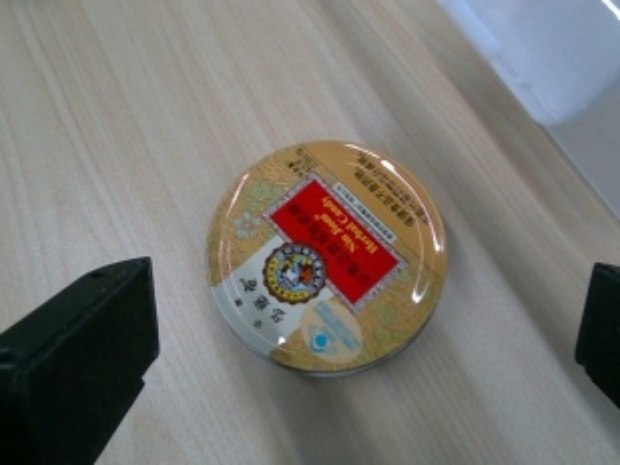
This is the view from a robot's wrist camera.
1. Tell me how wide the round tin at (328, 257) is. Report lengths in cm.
That'd be about 6.8 cm.
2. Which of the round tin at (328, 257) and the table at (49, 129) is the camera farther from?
Looks like the table.
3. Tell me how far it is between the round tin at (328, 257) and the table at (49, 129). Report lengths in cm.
12.8 cm or so.
